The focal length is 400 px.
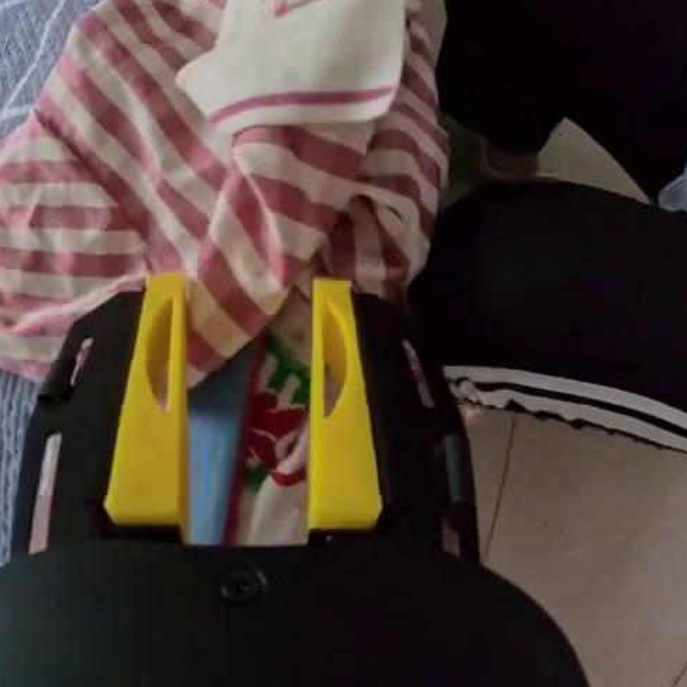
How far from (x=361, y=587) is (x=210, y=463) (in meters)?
0.156

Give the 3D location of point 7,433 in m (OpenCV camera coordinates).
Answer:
(-0.216, 0.071, 0.199)

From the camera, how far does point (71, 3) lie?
22.7 centimetres

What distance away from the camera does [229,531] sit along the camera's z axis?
0.636 ft

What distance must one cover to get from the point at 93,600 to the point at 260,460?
0.158 metres

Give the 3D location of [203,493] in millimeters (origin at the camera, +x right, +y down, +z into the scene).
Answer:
(-68, 79, 191)

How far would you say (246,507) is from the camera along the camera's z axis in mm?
197

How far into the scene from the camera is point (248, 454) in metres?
0.199

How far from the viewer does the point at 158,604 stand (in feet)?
0.149

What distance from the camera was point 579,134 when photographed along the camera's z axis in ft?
2.374

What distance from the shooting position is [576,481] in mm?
721

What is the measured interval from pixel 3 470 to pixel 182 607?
0.261 meters

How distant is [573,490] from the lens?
72.1 centimetres

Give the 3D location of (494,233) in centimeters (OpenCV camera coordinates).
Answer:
(8.4, -5.6, 20.7)

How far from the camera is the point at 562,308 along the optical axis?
19.1 centimetres
